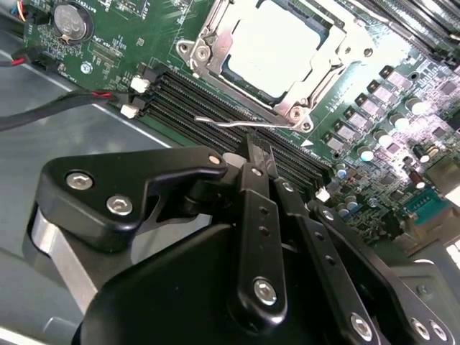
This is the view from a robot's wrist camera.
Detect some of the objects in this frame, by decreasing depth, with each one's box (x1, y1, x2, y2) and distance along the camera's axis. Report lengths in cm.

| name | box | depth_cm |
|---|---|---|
| green motherboard | [24, 0, 460, 241] | 18.2 |
| black cable | [0, 91, 119, 132] | 15.0 |

